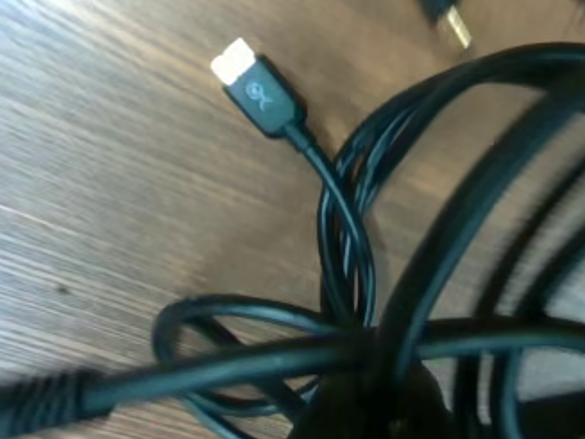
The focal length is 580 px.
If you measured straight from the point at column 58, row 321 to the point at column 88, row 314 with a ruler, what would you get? 0.9cm
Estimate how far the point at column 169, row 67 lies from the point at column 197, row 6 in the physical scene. 2.1cm
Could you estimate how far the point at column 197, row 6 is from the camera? 18.1cm
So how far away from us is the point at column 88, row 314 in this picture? 20.2cm
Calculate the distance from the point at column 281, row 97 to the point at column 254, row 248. 5.1cm
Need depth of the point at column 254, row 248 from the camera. 19.9cm
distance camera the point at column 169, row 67 18.5cm
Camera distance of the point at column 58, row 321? 20.2cm
